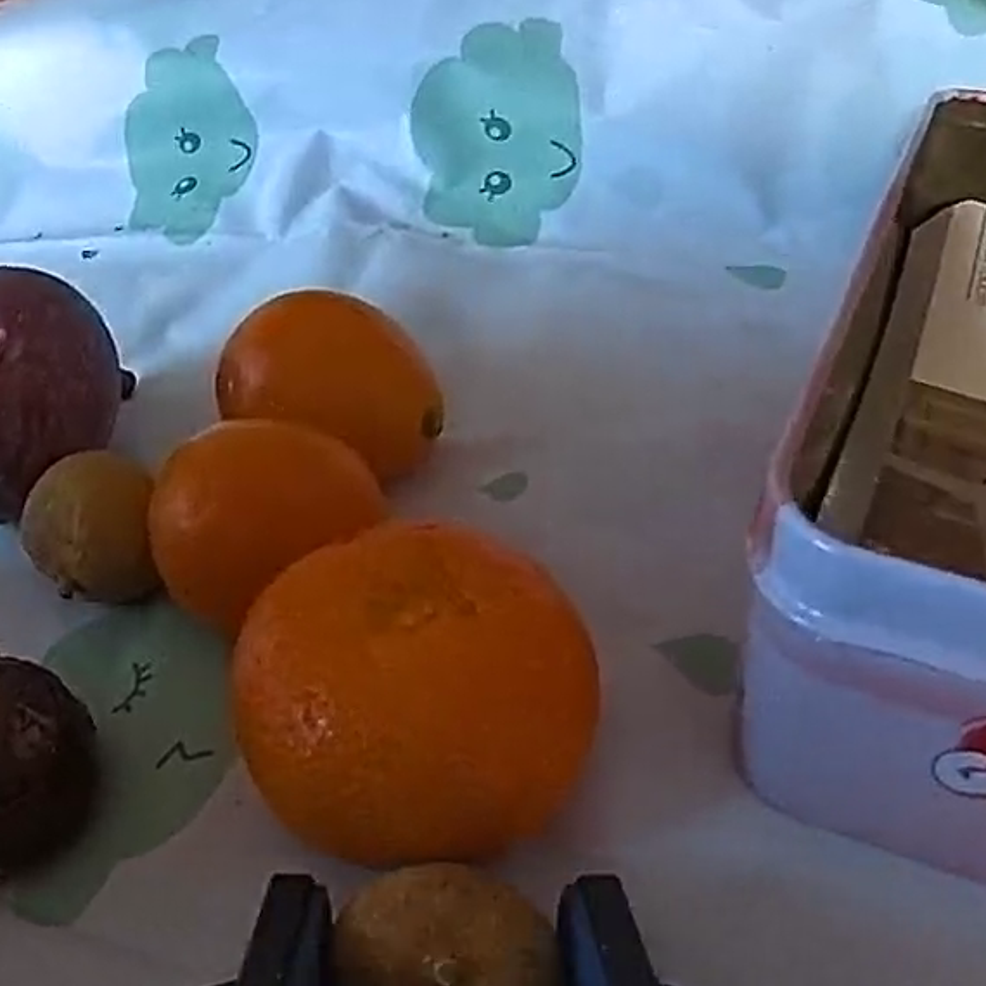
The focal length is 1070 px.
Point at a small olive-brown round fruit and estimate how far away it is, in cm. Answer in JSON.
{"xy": [445, 985], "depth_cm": 10.0}
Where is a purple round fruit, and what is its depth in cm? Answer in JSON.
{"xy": [4, 376], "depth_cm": 17.0}
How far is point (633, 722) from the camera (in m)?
0.151
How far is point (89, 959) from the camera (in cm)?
13.6
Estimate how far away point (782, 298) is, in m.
0.216
